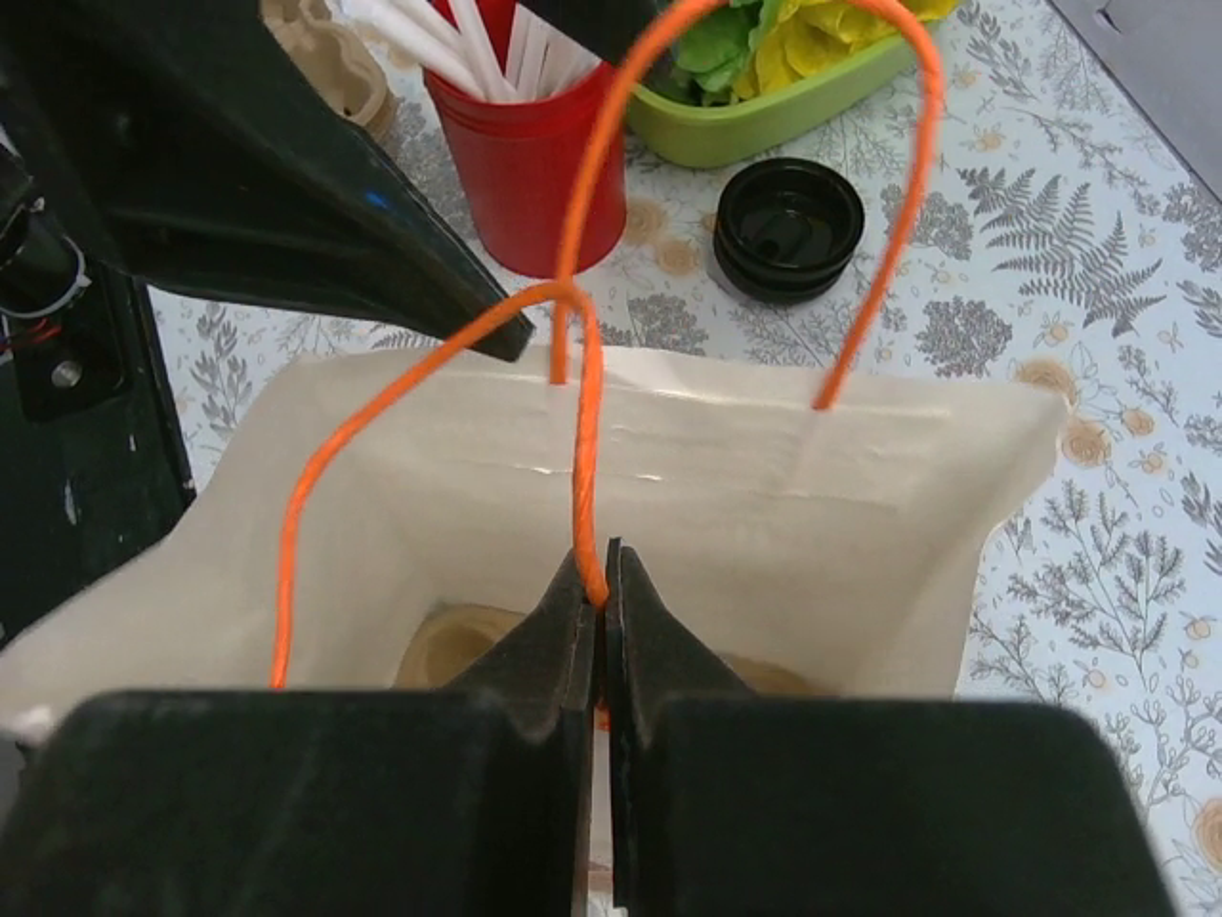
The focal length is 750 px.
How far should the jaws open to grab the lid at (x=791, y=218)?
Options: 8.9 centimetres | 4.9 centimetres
8.9 centimetres
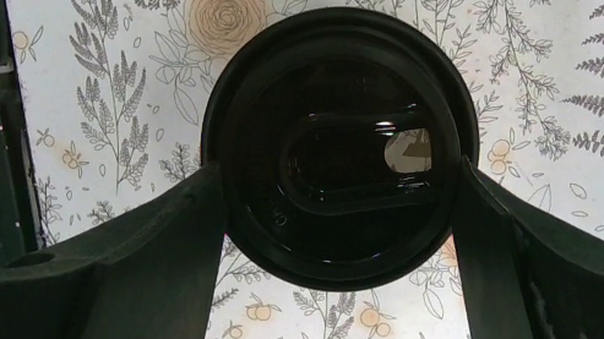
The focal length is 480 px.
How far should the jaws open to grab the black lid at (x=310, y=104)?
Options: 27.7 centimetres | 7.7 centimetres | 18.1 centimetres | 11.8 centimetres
7.7 centimetres
